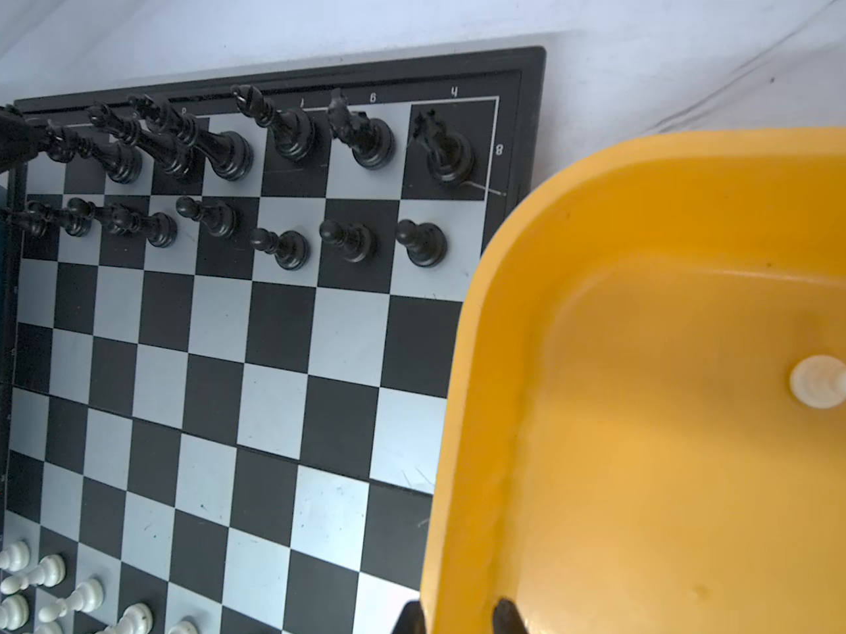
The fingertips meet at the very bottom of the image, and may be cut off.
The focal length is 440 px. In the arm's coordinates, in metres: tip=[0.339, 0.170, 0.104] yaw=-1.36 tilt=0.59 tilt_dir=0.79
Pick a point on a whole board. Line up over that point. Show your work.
Whole board: pixel (248, 383)
Spot straight below the gripper: (523, 514)
Error right in the image: about -0.124 m
Error up in the image: about 0.049 m
Image right, in the arm's axes = (cos(yaw), sin(yaw)) = (cos(-1.36), sin(-1.36)) = (0.209, -0.978)
Image up, in the arm's axes = (-sin(yaw), cos(yaw)) = (0.978, 0.209)
Move = error right * image right + error up * image up = -0.124 * (0.209, -0.978) + 0.049 * (0.978, 0.209) = (0.022, 0.132) m
Goal = tip + move = (0.339, 0.170) + (0.022, 0.132) = (0.361, 0.302) m
Distance to move = sqrt(0.022^2 + 0.132^2) = 0.134 m
Already lined up (within 0.02 m)? 0.134 >= 0.02, so no
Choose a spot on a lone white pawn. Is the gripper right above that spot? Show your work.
Lone white pawn: pixel (826, 383)
Spot straight below the gripper: (523, 514)
Error right in the image: about 0.096 m
Error up in the image: about 0.048 m
Image right, in the arm's axes = (cos(yaw), sin(yaw)) = (cos(-1.36), sin(-1.36)) = (0.209, -0.978)
Image up, in the arm's axes = (-sin(yaw), cos(yaw)) = (0.978, 0.209)
Move = error right * image right + error up * image up = 0.096 * (0.209, -0.978) + 0.048 * (0.978, 0.209) = (0.067, -0.084) m
Goal = tip + move = (0.339, 0.170) + (0.067, -0.084) = (0.406, 0.086) m
Distance to move = sqrt(0.067^2 + (-0.084)^2) = 0.107 m
Lined up (within 0.02 m)? 0.107 >= 0.02, so no
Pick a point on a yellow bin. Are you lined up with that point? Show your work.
Yellow bin: pixel (728, 203)
Spot straight below the gripper: (523, 514)
Error right in the image: about 0.063 m
Error up in the image: about 0.093 m
Image right, in the arm's axes = (cos(yaw), sin(yaw)) = (cos(-1.36), sin(-1.36)) = (0.209, -0.978)
Image up, in the arm's axes = (-sin(yaw), cos(yaw)) = (0.978, 0.209)
Move = error right * image right + error up * image up = 0.063 * (0.209, -0.978) + 0.093 * (0.978, 0.209) = (0.104, -0.042) m
Goal = tip + move = (0.339, 0.170) + (0.104, -0.042) = (0.443, 0.128) m
Distance to move = sqrt(0.104^2 + (-0.042)^2) = 0.112 m
Lined up (within 0.02 m)? 0.112 >= 0.02, so no
